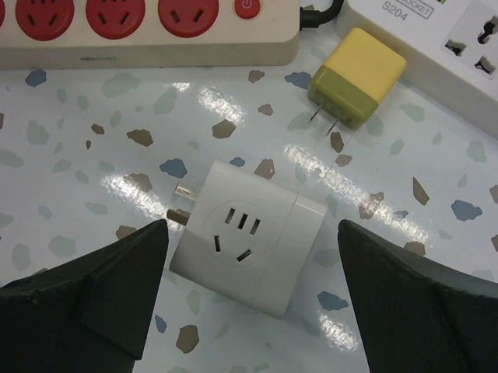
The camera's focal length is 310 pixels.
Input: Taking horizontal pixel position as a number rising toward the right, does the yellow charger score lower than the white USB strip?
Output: yes
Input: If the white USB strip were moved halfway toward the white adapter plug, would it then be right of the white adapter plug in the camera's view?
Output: yes
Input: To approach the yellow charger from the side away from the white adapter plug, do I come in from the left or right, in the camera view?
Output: right
